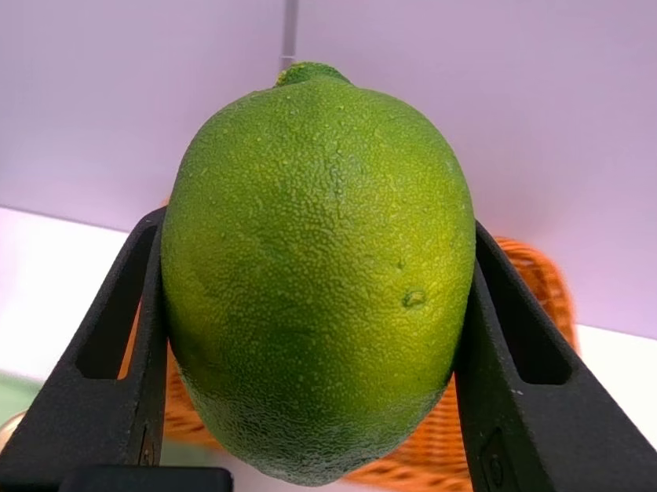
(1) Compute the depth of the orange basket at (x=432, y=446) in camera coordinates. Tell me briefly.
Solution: Along the camera's viewing axis, the orange basket at (x=432, y=446) is 35.7 cm out.
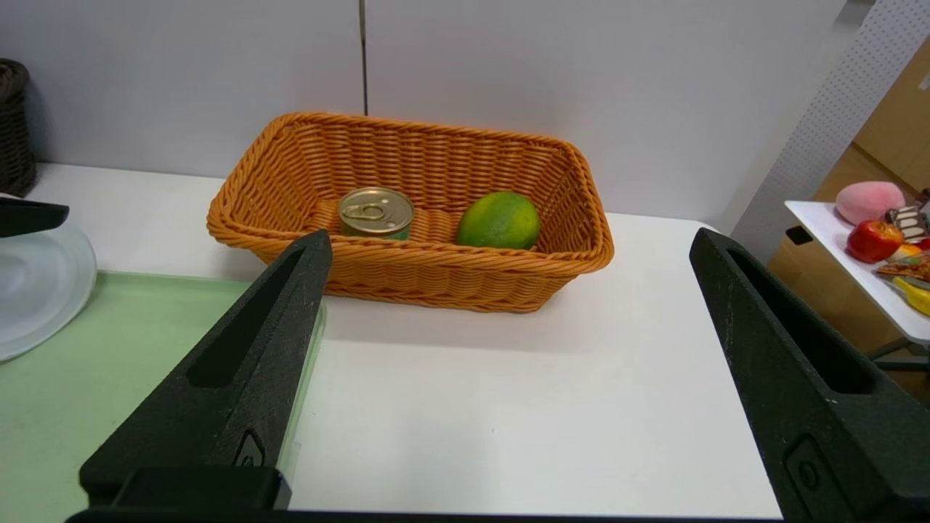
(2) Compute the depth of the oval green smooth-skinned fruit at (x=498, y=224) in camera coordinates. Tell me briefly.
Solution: Along the camera's viewing axis, the oval green smooth-skinned fruit at (x=498, y=224) is 39.3 cm out.
